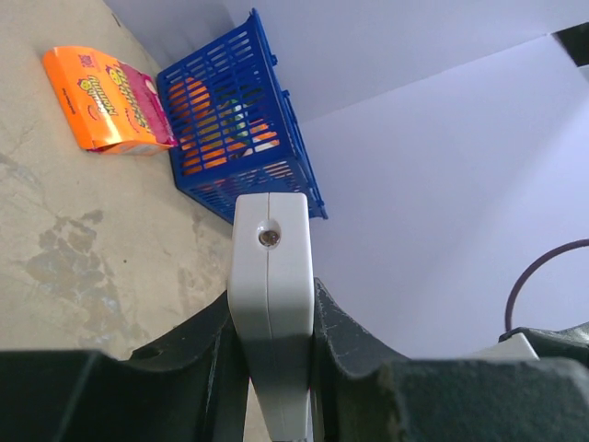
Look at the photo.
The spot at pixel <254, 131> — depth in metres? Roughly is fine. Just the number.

0.56

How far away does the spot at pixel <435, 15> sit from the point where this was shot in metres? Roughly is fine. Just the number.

0.74

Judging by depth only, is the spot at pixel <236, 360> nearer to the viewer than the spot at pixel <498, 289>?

Yes.

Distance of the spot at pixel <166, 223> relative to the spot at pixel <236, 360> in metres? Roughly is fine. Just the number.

0.44

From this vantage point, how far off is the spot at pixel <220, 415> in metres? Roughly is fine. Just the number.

0.08

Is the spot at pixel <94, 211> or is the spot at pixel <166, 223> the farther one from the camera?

spot at pixel <166, 223>

